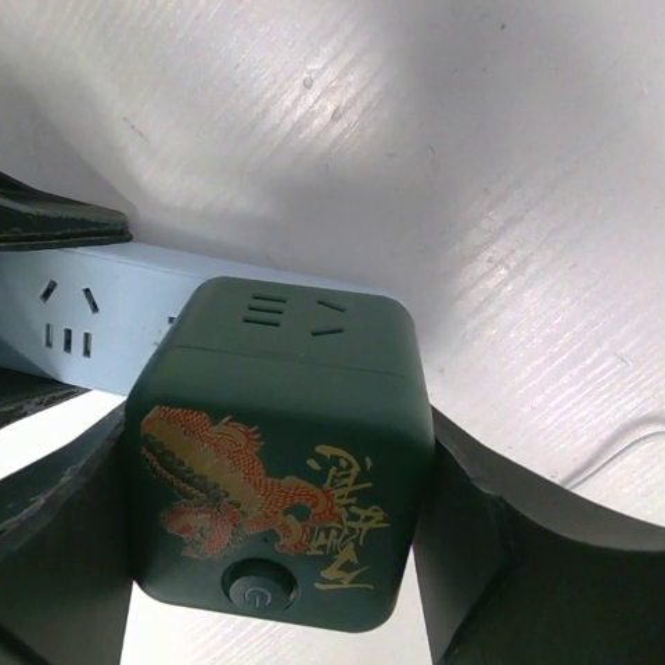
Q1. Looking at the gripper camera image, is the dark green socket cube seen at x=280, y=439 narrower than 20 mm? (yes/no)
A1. No

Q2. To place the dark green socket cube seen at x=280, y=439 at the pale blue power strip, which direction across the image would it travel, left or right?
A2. Left

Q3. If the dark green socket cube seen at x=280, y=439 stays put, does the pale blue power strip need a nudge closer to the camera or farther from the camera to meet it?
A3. Closer

